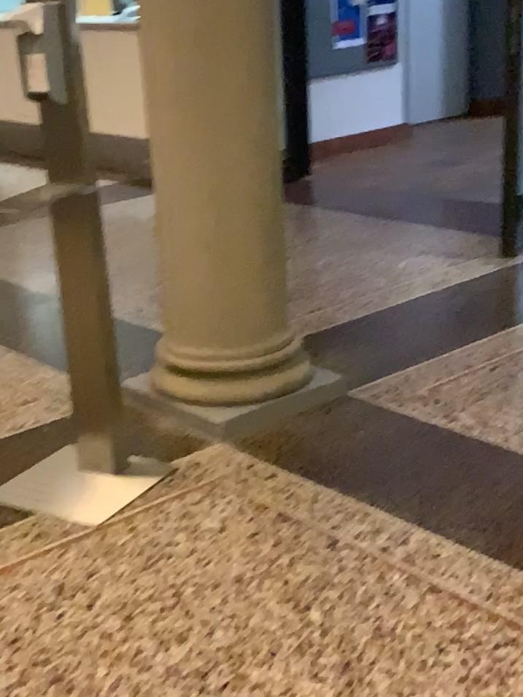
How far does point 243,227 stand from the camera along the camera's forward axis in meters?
3.48

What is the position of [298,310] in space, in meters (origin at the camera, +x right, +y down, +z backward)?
(0.14, -0.15, -4.50)

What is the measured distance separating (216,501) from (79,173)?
3.10 feet

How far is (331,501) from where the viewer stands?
310 cm

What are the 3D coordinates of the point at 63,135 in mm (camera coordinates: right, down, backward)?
(-511, -550, -2988)

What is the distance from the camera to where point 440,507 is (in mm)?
3036

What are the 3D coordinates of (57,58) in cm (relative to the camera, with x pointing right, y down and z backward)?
(-51, -73, -292)

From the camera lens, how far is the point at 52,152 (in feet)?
9.92

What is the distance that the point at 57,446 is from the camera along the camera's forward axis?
343 centimetres

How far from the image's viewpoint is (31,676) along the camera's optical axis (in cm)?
239

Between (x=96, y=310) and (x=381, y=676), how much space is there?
4.50ft

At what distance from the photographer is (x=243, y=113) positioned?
11.0 ft

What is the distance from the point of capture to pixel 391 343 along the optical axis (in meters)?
4.19

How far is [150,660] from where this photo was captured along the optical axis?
2432 millimetres
